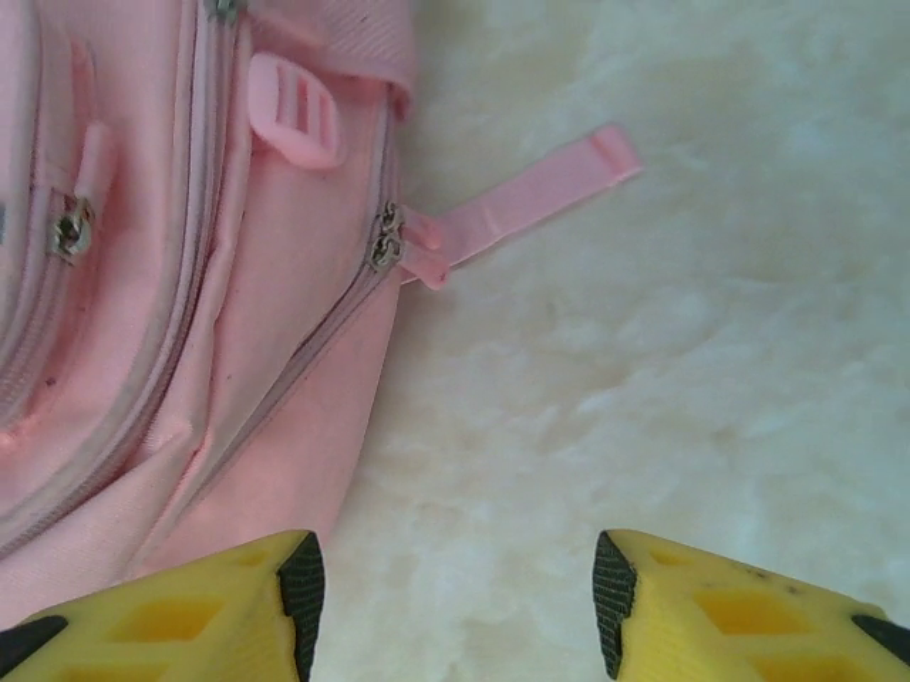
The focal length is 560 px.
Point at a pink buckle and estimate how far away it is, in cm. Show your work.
Location: (296, 112)
Edge pixels: (290, 61), (295, 165)
Span in pixels = √((295 - 290)² + (165 - 61)²) = 104 px
Actual span ≈ 2.9 cm
Distance = focal length · actual span / span in pixels = 560 · 2.9 / 104 = 15.6 cm
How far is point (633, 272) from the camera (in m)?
0.246
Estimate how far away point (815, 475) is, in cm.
22.2
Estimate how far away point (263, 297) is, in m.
0.163
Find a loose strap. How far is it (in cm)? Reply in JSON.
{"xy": [533, 206], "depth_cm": 25.7}
